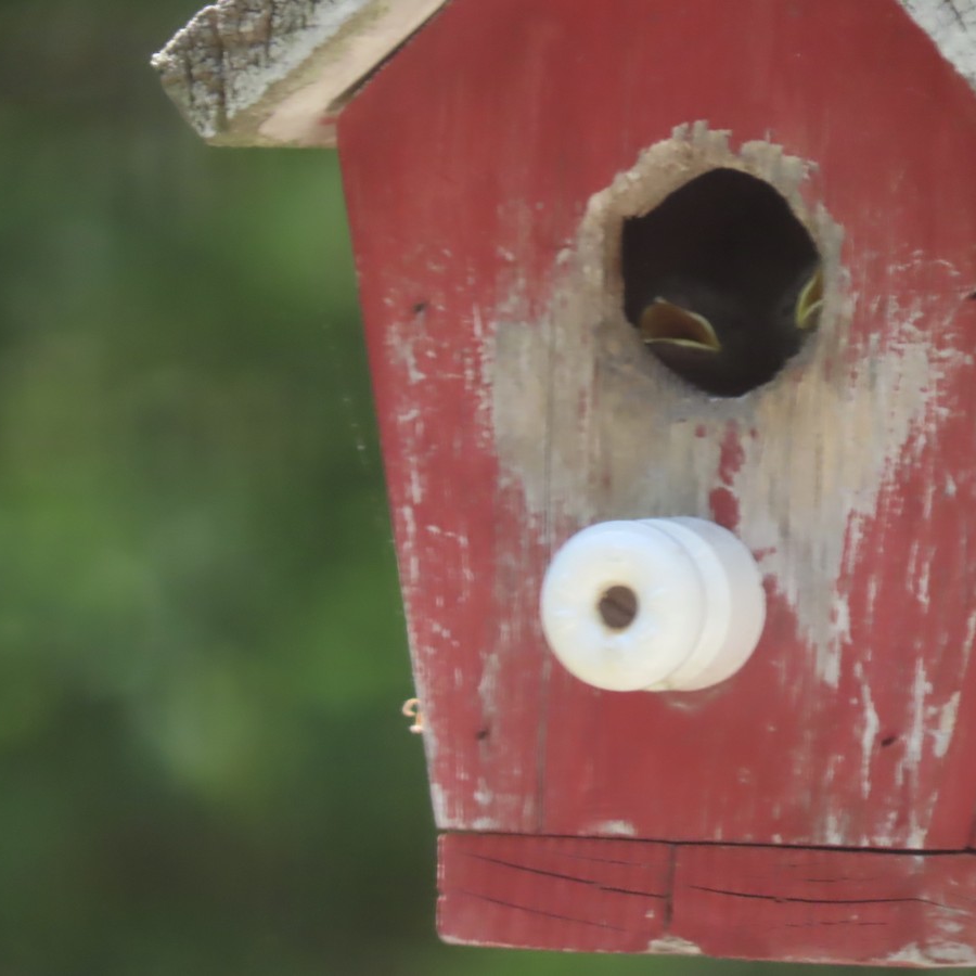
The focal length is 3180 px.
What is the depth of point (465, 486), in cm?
69.2
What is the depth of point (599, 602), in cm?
63.6
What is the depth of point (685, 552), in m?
0.635
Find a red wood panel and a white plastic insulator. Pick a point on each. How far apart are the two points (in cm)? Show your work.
Red wood panel: at (829, 899), depth ~ 66.1 cm
White plastic insulator: at (668, 604), depth ~ 62.6 cm
Difference in the image plane ~ 7.1 cm
Depth difference = 66.1 - 62.6 = 3.5 cm
Total distance = sqrt(difference in the image plane**2 + depth difference**2) = sqrt(7.1**2 + 3.5**2) = 7.9 cm
